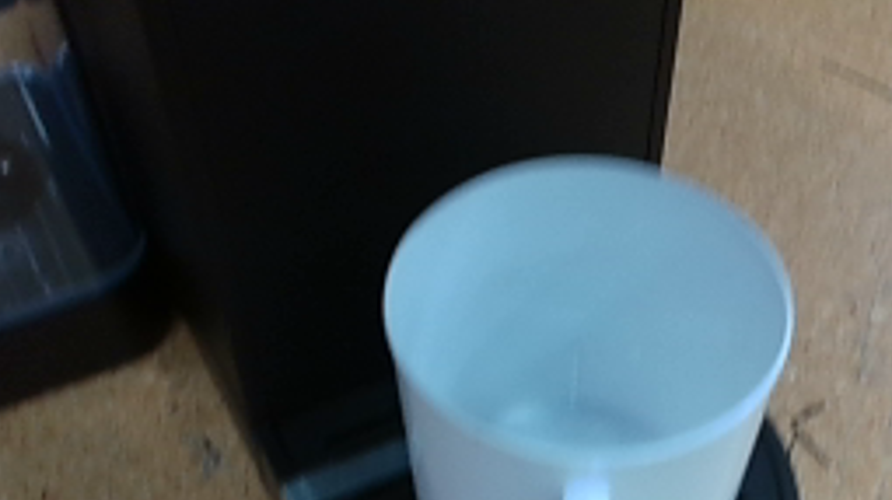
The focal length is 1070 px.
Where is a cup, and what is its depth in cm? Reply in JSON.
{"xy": [589, 316], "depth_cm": 24.0}
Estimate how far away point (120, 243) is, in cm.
30.4
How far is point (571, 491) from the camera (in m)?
0.170
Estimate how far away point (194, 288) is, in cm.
26.9
